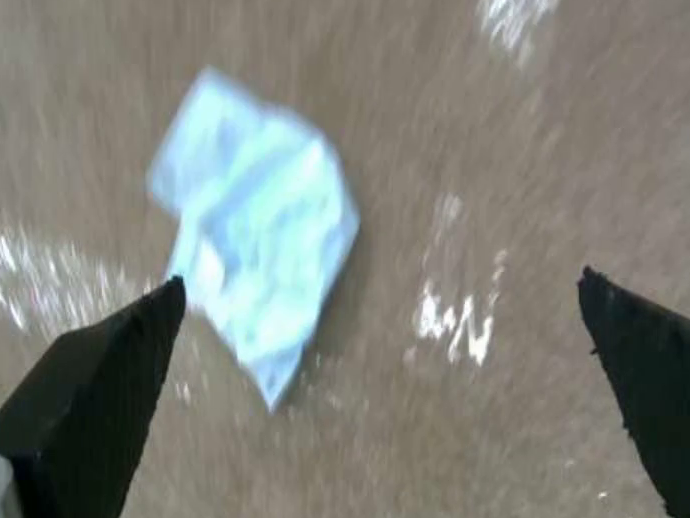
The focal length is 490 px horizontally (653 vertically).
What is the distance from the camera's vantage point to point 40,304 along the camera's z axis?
306mm

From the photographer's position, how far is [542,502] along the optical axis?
27.2 cm

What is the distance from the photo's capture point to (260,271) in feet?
0.866

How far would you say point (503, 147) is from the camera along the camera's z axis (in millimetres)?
287

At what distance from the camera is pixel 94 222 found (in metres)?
0.307

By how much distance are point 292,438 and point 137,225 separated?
0.456 feet

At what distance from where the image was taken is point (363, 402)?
285 mm

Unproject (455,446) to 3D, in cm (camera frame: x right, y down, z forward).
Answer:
(6.5, 8.3, 27.9)

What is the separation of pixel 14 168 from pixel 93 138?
0.055 meters

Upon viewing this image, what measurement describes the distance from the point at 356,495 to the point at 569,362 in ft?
0.448

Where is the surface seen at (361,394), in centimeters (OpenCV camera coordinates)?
(1.0, 6.1, 28.5)

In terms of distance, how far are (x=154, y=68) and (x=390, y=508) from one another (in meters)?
0.250

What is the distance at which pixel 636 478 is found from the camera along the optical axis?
0.878 feet

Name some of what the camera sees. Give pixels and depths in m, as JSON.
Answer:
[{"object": "crumpled light-blue wad", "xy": [260, 225], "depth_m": 0.265}]

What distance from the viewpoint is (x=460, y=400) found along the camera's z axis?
281mm
